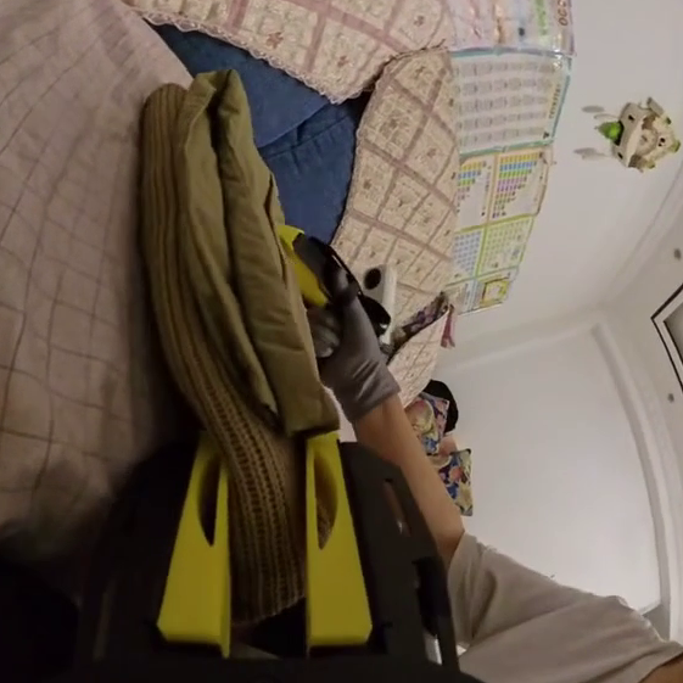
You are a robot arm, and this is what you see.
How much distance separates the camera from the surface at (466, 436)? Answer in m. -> Somewhere near 3.27 meters.
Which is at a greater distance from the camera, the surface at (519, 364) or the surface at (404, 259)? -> The more distant is the surface at (519, 364).
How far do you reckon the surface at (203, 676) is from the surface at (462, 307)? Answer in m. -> It's about 3.03 meters.
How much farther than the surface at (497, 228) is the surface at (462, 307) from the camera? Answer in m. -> Looks like 0.76 meters.
